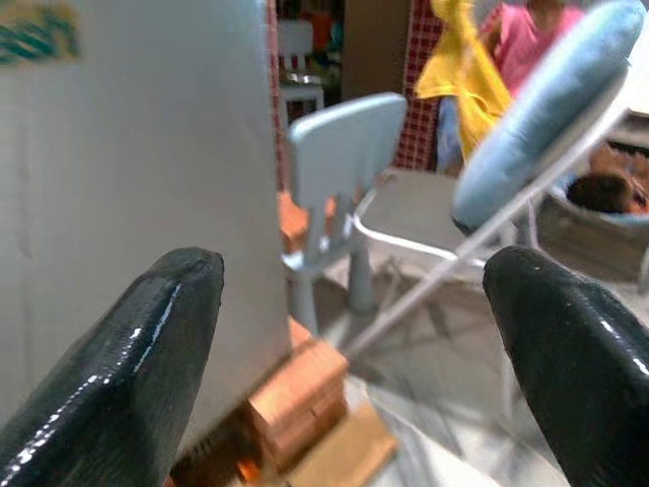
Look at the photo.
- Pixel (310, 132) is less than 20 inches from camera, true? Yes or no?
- no
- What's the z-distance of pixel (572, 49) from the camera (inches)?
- 26.6 inches
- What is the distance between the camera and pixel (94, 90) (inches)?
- 15.1 inches
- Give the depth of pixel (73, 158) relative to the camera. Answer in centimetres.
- 38.7 centimetres
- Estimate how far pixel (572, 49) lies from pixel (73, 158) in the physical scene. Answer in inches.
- 29.4 inches
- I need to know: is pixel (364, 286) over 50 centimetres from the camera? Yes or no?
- yes
